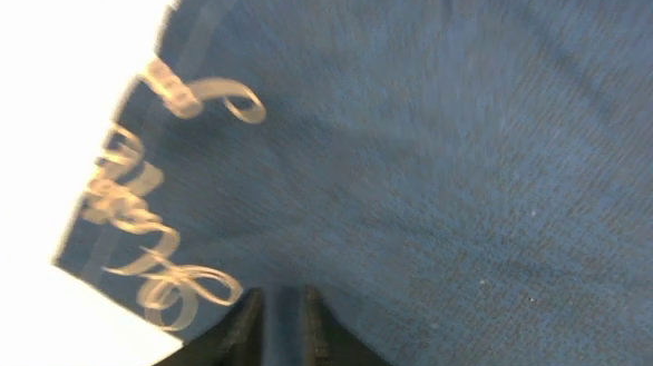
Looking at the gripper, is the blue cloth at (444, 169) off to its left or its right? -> right
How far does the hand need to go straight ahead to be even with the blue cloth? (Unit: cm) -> 3.6
